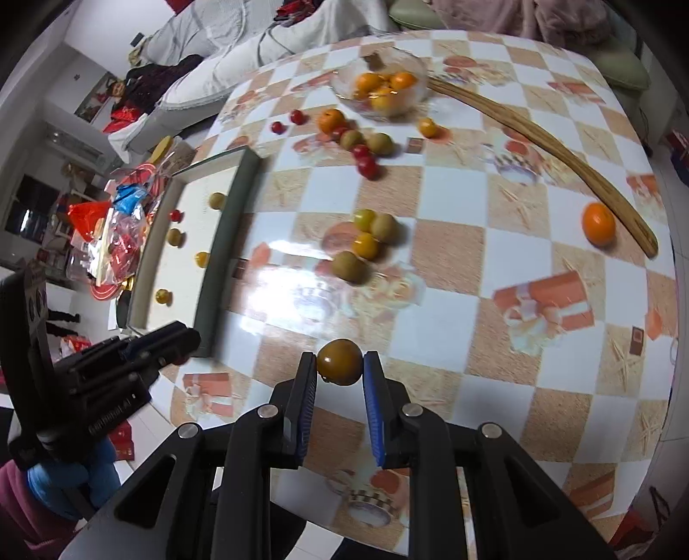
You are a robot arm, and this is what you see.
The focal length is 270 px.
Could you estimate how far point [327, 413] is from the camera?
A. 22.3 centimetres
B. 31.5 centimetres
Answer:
A
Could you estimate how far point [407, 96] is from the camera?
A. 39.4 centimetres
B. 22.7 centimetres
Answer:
B
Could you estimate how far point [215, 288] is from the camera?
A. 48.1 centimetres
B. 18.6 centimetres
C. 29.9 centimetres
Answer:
C
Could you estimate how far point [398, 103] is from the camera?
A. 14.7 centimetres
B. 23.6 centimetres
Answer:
B
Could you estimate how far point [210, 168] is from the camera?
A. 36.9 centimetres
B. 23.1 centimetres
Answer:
A
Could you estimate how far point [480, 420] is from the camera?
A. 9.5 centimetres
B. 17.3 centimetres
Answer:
B
